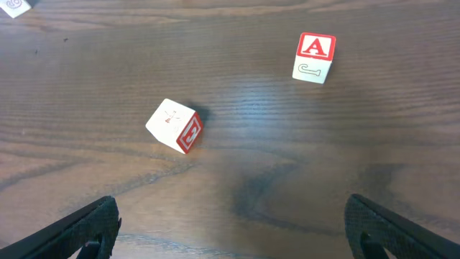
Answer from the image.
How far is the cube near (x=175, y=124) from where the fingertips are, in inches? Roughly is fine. 4
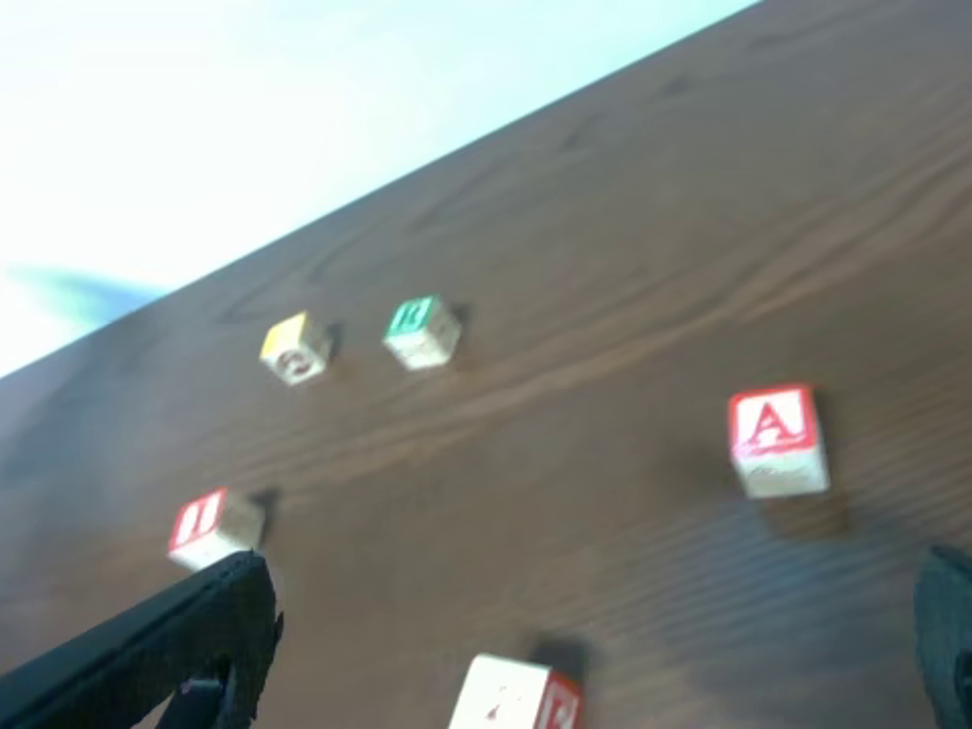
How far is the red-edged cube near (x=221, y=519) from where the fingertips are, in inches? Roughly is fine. 12
